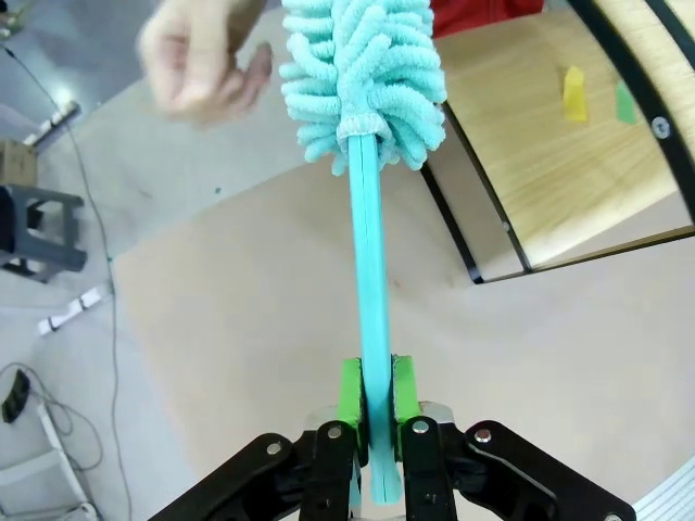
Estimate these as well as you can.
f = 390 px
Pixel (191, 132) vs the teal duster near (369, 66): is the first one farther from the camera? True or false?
true

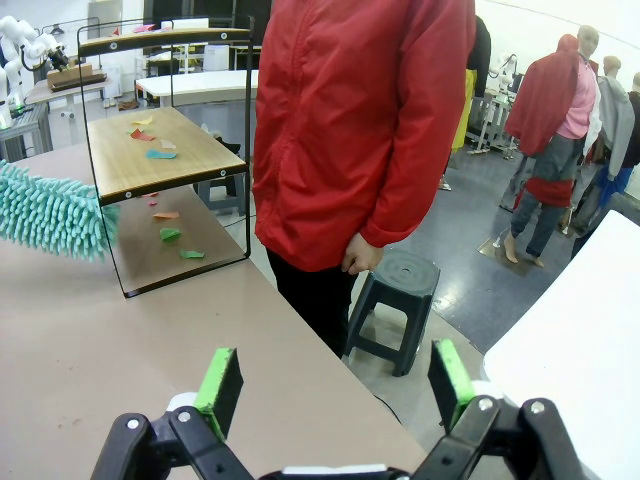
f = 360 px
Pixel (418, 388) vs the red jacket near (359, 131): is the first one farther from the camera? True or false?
true

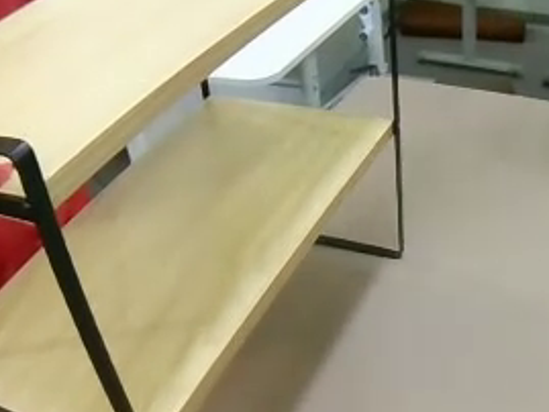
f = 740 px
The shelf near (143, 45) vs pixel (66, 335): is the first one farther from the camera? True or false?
false

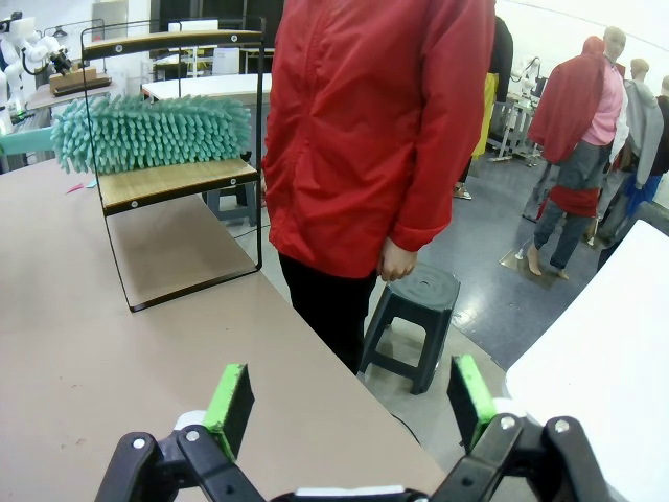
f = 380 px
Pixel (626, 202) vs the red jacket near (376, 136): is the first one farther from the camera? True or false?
true

